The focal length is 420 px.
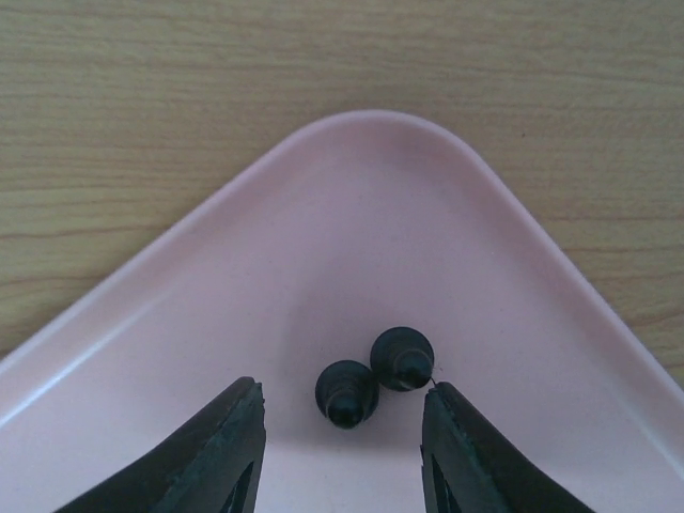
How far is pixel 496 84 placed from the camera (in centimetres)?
11.7

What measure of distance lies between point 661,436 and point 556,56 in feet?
0.342

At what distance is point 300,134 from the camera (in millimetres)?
104

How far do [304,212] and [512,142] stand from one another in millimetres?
61

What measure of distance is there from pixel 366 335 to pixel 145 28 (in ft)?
0.360

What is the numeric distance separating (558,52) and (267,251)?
9.9 centimetres

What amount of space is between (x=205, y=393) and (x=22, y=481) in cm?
5.2

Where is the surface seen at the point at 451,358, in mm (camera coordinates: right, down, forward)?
(28, 26, 107)

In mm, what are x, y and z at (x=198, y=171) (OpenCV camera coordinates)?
(-41, -24, 117)

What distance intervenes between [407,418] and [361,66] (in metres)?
0.097

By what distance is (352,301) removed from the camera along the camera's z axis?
10.9 cm

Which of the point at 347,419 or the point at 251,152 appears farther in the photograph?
the point at 251,152

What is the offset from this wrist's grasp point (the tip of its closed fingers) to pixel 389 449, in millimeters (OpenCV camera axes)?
(11, 15, 10)

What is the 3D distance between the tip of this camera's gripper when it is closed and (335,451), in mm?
19

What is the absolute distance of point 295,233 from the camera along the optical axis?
0.367 ft

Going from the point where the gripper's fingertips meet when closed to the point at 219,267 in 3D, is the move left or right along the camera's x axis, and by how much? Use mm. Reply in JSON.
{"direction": "left", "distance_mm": 34}

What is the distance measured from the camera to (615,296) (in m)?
0.110

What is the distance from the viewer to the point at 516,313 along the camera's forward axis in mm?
108

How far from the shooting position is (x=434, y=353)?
10.8 cm

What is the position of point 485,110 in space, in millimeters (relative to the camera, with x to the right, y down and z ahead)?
(40, -41, 117)

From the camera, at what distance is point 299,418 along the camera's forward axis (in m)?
0.107

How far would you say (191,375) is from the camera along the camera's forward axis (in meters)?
0.109

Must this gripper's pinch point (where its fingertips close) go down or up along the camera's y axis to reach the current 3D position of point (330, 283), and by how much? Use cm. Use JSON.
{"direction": "up", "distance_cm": 2.7}
